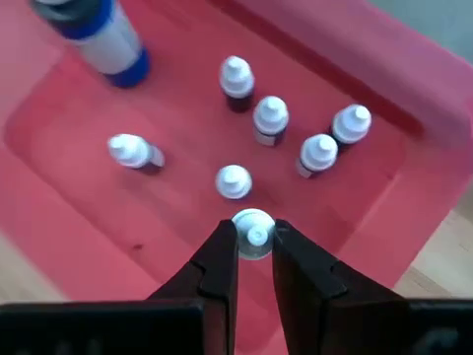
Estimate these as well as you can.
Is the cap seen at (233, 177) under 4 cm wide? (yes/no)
yes
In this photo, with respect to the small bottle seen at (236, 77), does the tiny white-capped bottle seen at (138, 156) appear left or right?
left
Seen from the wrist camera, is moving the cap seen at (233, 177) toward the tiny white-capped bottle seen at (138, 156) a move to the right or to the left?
left
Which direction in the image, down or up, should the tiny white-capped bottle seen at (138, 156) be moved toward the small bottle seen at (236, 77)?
up
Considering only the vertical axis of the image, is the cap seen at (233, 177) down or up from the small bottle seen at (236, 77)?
down
